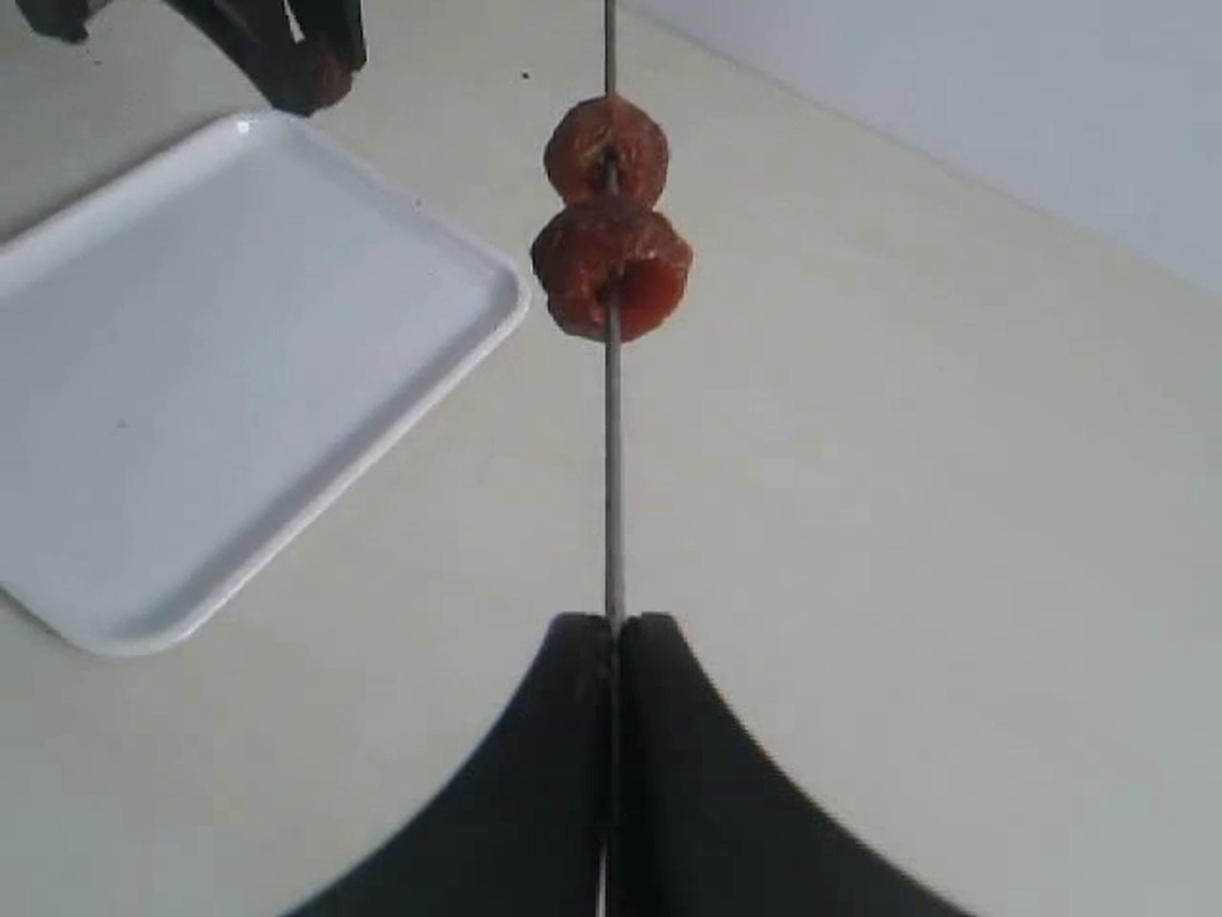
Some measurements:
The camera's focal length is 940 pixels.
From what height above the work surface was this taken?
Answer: 14.3 inches
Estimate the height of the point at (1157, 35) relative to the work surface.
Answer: 4.9 inches
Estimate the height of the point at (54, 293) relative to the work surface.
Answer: 0.0 inches
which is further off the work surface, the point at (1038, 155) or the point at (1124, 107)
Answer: the point at (1124, 107)
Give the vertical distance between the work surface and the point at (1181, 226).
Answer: 1.3 inches
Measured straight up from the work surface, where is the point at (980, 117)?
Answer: 1.6 inches
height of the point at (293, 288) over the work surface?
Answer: 0.0 inches
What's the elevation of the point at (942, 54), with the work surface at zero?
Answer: 2.5 inches
